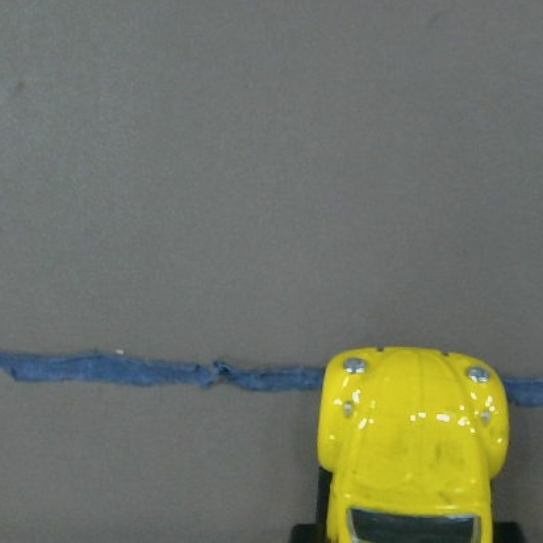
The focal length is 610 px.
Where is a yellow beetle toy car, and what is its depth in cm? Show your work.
Pixel: (413, 418)
Endpoints: (318, 445), (506, 445)
Apparent span = 506 − 318 = 188 px
True span ≈ 4.5 cm
Distance from the camera = focal length × true span ÷ apparent span = 610 × 4.5 ÷ 188 = 14.6 cm
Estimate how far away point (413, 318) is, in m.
0.18
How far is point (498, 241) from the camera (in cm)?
18.1
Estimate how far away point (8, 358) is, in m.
0.17
